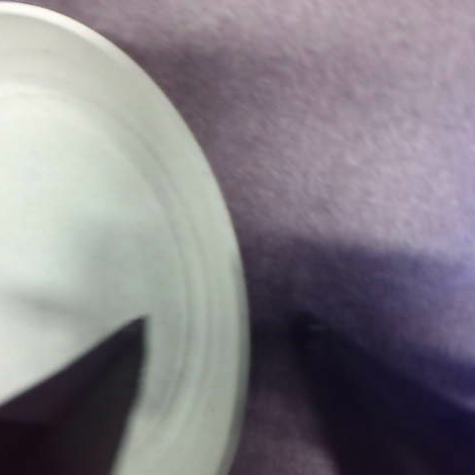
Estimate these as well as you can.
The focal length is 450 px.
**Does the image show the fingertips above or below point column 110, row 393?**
above

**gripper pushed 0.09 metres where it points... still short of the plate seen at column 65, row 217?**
no

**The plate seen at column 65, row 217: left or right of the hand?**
left

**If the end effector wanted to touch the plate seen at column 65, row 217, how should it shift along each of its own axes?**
0.059 metres left, 0.020 metres up and 0.045 metres forward

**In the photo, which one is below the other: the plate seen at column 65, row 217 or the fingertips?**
the fingertips

